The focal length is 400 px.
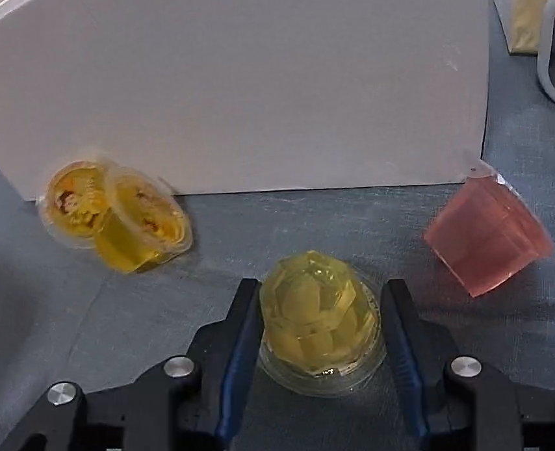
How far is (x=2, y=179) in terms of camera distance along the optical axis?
0.914ft

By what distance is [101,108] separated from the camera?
15.8 centimetres

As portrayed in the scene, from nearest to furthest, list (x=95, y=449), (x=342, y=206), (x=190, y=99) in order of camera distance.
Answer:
(x=95, y=449) < (x=190, y=99) < (x=342, y=206)

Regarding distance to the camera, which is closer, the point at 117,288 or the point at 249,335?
the point at 249,335

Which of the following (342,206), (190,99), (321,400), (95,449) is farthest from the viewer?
(342,206)

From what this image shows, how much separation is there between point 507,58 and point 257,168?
0.168m

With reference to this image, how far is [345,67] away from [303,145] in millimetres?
40

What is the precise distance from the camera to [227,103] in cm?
14.4

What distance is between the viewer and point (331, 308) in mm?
106

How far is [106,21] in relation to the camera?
0.398 ft

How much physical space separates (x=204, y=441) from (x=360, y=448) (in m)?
0.061

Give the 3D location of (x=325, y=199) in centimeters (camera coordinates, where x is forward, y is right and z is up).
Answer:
(17.3, 2.1, 1.1)

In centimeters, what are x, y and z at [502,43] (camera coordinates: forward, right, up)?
(20.8, 14.3, 11.6)

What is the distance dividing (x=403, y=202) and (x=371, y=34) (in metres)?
0.074

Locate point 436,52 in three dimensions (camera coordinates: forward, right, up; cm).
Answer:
(11.1, 5.0, 5.4)

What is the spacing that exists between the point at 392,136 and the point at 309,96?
0.116 ft

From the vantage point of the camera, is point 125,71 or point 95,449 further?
point 125,71

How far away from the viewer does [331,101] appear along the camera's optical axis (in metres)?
0.136

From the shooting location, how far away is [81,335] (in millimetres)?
164

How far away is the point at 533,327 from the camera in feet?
0.368

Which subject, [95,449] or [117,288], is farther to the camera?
[117,288]

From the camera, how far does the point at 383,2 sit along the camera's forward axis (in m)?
0.101

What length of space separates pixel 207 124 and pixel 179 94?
1.7 cm
